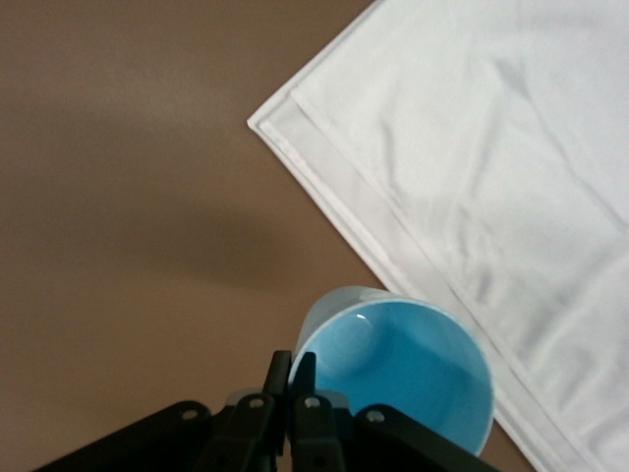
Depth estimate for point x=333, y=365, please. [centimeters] About 22.2 cm from the camera.
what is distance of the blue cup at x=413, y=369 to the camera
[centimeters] It's 19.8 cm away.
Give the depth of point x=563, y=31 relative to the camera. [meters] Roughly 0.324 m from the viewpoint.
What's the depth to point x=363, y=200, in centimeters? Estimated at 35.7 cm.
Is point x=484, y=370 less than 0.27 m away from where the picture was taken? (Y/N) Y
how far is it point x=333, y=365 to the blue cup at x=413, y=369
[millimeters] Looks like 47 mm.
